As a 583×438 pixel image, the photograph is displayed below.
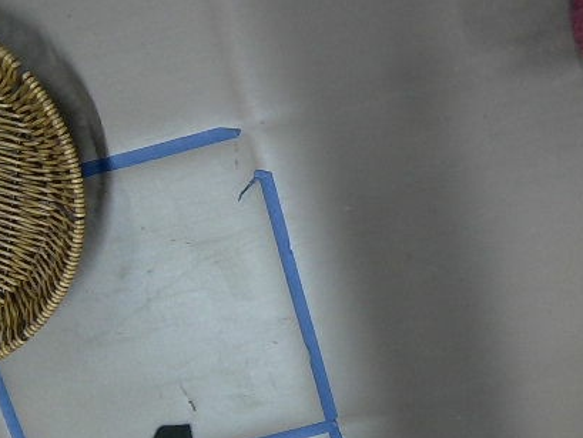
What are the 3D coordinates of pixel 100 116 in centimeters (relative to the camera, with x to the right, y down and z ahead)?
(-13.1, -7.1, 47.0)

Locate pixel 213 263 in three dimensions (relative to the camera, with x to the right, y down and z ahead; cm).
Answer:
(-5.7, 3.2, 49.2)

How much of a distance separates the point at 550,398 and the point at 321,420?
0.18 metres

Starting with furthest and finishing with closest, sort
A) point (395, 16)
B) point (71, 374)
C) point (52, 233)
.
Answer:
point (71, 374) → point (52, 233) → point (395, 16)

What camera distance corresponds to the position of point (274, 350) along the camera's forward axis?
506 mm

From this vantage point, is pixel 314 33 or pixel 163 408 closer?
pixel 314 33

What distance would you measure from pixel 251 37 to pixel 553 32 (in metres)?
0.21

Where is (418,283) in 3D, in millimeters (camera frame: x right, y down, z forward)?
(94, 48, 490)

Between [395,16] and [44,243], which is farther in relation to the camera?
[44,243]

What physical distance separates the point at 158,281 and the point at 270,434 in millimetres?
149

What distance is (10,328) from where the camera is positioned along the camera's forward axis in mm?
478

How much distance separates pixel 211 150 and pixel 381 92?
125mm

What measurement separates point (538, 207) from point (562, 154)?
4.1 cm

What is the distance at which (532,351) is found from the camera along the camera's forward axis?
499 mm

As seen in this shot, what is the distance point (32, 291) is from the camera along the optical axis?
1.586 ft

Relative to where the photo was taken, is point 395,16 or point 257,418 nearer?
point 395,16

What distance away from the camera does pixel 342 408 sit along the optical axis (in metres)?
0.52

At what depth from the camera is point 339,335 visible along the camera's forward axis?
50.2 centimetres

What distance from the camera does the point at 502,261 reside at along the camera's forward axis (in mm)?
484

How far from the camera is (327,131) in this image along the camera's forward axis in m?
0.47

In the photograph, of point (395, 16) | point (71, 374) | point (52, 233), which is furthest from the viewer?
point (71, 374)

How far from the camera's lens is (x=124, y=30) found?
455 mm
